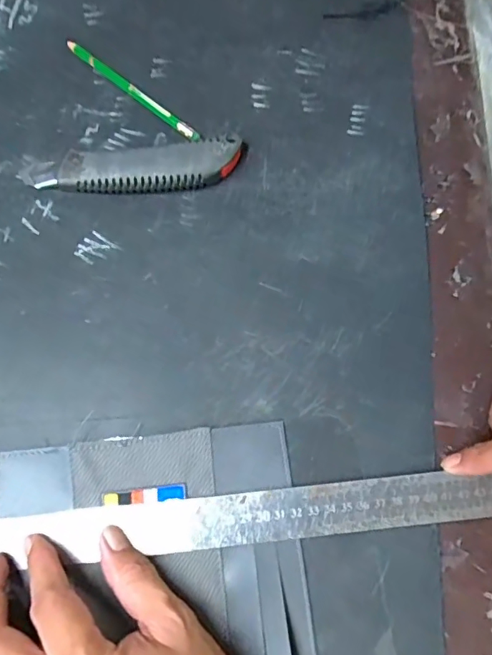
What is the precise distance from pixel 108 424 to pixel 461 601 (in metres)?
0.23

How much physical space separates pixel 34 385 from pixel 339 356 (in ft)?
0.64

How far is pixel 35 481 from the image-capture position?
0.29 metres

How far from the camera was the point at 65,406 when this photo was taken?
1.018 ft

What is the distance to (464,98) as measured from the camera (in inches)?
15.37

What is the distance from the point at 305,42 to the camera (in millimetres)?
407

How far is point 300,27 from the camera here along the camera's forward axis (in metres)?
0.41

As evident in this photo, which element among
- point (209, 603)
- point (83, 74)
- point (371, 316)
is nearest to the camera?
point (209, 603)

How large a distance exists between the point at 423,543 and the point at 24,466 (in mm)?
241

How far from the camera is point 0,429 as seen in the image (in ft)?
1.00

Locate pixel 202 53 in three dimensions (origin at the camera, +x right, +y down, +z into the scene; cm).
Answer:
(-3.5, -22.2, 40.3)

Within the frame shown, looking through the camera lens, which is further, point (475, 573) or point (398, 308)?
point (398, 308)

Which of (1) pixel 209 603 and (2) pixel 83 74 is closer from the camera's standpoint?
(1) pixel 209 603

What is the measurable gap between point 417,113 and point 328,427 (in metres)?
0.25

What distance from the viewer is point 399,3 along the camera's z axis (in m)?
0.42

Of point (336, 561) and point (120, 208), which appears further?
point (120, 208)

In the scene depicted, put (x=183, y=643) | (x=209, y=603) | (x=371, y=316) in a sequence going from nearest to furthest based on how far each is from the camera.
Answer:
(x=183, y=643) → (x=209, y=603) → (x=371, y=316)

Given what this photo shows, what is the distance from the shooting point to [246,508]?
0.957ft

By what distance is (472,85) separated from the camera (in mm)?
393

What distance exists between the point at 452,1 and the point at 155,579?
0.49 m

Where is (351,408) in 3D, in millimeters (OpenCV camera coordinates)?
(67, 52, 316)

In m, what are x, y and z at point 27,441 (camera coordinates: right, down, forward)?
(-0.133, 0.069, 0.304)

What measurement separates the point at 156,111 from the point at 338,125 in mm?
138
